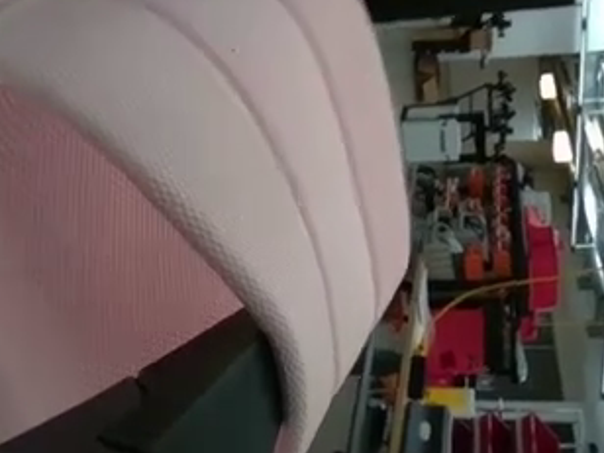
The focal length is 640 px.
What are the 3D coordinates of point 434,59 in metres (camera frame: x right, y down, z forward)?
(1.093, -1.373, 5.116)

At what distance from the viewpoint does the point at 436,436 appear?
201.2 centimetres

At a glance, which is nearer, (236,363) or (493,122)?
(236,363)

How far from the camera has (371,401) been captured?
2.818m

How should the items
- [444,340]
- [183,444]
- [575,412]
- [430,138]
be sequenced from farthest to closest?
[430,138] > [575,412] > [444,340] > [183,444]

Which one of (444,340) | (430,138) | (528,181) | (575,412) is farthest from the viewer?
(430,138)

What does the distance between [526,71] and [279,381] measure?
5230 mm

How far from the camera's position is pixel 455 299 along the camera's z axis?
2.828 m

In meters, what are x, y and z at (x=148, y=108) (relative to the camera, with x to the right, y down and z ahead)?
(-0.023, -0.018, 0.099)

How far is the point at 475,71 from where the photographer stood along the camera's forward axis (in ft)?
16.815

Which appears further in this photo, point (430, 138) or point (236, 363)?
point (430, 138)

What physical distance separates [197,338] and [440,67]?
535.5cm

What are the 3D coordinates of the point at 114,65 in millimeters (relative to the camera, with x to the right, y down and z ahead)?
(-27, -24, 99)

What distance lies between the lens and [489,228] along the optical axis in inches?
115.49

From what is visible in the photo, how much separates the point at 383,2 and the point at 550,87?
146.2 centimetres

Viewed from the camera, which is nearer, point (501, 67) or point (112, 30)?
point (112, 30)

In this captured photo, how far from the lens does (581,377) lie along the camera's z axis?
15.224 ft

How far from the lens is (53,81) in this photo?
0.317 ft

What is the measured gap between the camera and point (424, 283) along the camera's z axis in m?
2.794

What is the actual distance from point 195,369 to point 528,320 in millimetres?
3002

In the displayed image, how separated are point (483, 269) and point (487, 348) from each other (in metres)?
0.366

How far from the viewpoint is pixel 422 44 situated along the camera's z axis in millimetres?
5106

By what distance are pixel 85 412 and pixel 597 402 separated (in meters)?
5.243
